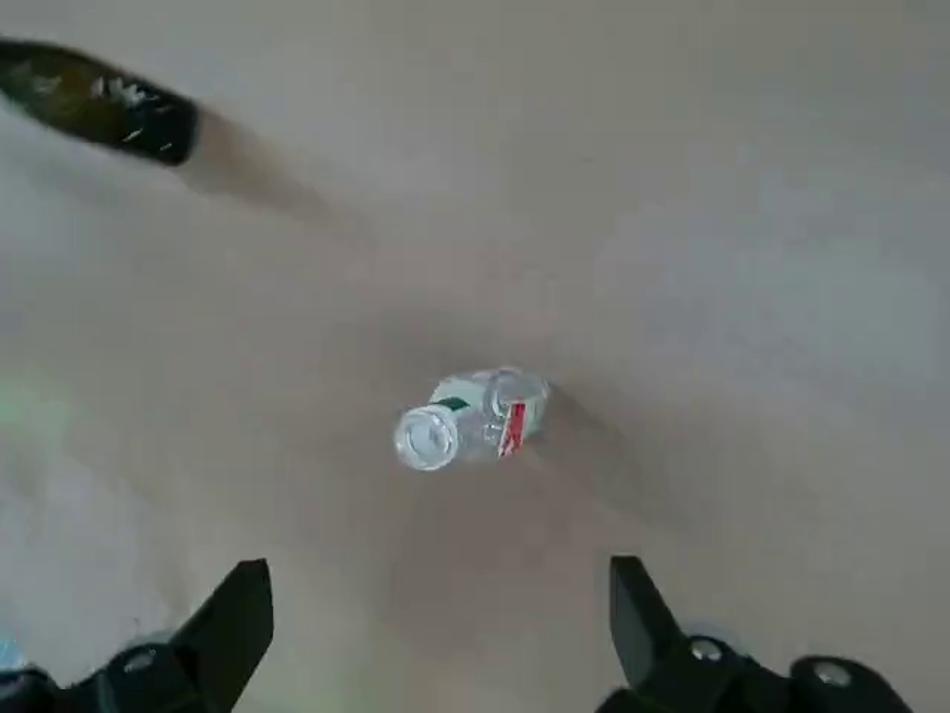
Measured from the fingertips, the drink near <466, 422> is 24.1 cm away.
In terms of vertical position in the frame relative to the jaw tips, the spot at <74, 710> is further down.
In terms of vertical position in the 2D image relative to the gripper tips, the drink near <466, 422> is further up.
